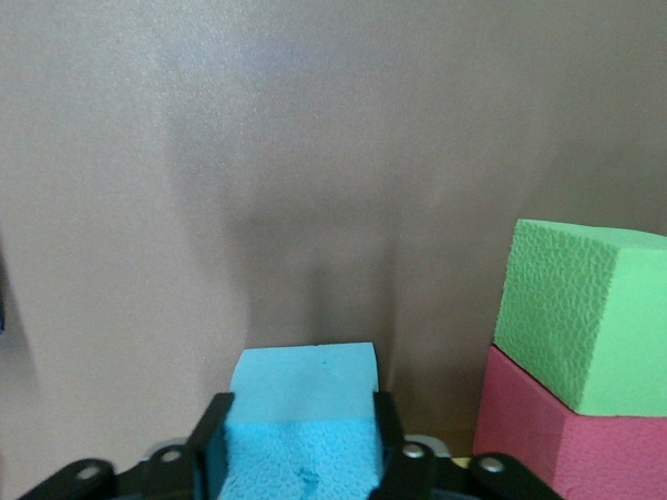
**How much further away from here is pixel x=655, y=42 than pixel x=639, y=316 (cm)?**
Approx. 3.9 centimetres.

**How much further away from here is the brown table covering at x=308, y=133 than the green foam cube at x=595, y=314 (cm)?**
Approx. 3.4 centimetres.

**How much further away from here is pixel x=336, y=43 than the light blue foam cube at x=301, y=432 (cm)?**
Approx. 3.3 centimetres.

**How much further away from here is pixel x=227, y=383 than pixel x=236, y=408 (cm)?**
Approx. 5.2 centimetres.

**Could you estimate how far pixel x=658, y=124 is from the camera (cm)?**
Approx. 18.7 centimetres.

**How far does the camera sit from pixel x=584, y=214 (cm)?**
Approx. 19.3 centimetres.

**Could you work out the distance between the green foam cube at x=595, y=314 and the brown table covering at x=308, y=133 (cm)?**
Approx. 12.4 centimetres.

